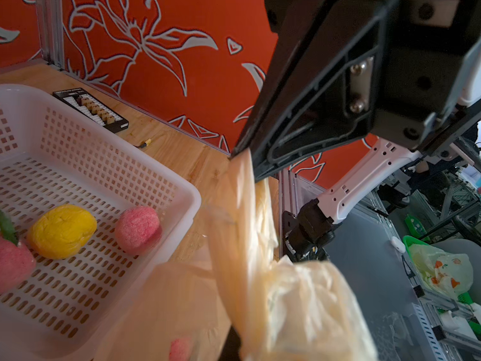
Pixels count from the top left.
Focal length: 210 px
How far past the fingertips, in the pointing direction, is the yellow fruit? 6.1 inches
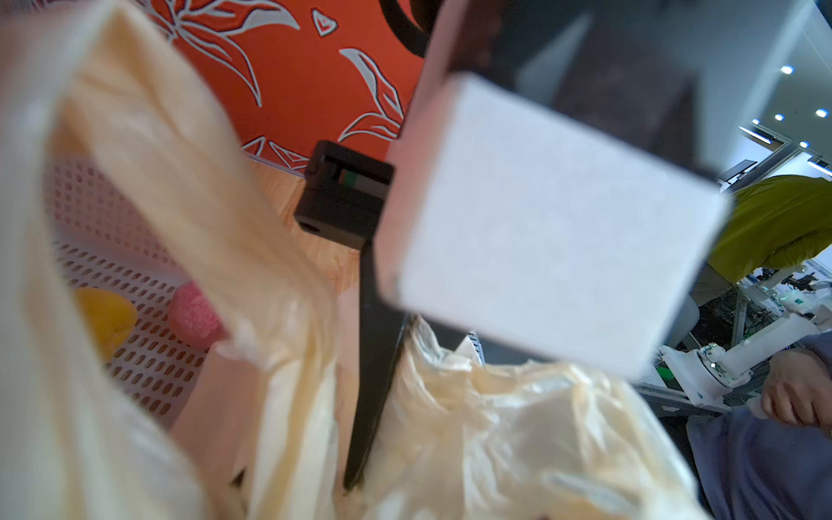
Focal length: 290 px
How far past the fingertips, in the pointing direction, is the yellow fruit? 6.0 inches
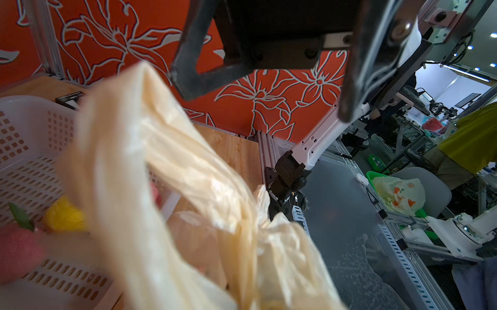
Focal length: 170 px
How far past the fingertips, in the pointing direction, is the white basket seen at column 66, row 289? 3.0 inches
